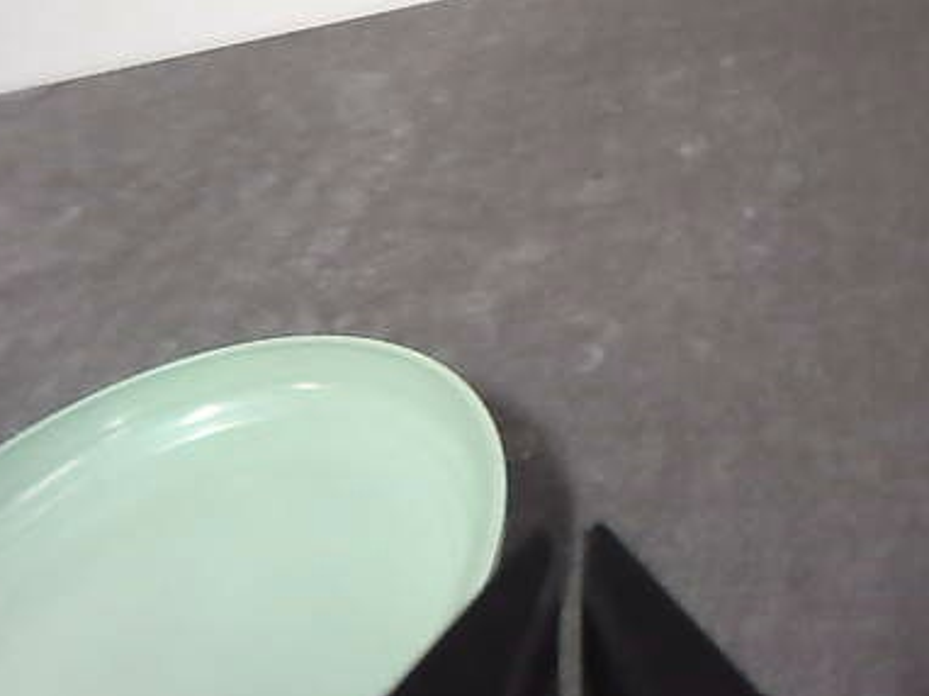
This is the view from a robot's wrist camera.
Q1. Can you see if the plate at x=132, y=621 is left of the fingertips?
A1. Yes

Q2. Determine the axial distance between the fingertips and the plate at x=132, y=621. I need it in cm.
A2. 14.6 cm from the fingertips.

